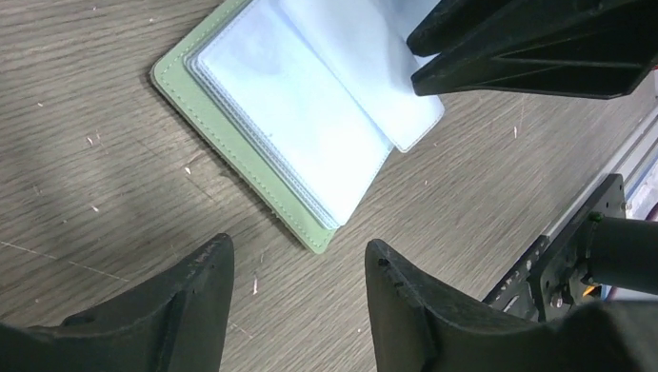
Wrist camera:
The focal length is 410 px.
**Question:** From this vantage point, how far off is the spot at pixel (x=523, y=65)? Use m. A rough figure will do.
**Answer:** Looking through the camera, the spot at pixel (x=523, y=65) is about 0.17 m away.

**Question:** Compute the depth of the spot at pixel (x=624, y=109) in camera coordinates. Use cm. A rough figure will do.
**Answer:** From the lens, the spot at pixel (x=624, y=109) is about 47 cm away.

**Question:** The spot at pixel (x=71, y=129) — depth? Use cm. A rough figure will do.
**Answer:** In camera coordinates, the spot at pixel (x=71, y=129) has a depth of 13 cm.

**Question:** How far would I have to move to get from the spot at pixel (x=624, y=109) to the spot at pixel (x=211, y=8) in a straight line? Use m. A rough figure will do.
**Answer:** The 3D distance between the spot at pixel (x=624, y=109) and the spot at pixel (x=211, y=8) comes to 0.48 m.

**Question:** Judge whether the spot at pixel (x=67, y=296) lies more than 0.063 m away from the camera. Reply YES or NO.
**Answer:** YES

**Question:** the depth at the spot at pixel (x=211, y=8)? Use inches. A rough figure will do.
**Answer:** The camera sees the spot at pixel (x=211, y=8) at a depth of 6 in.

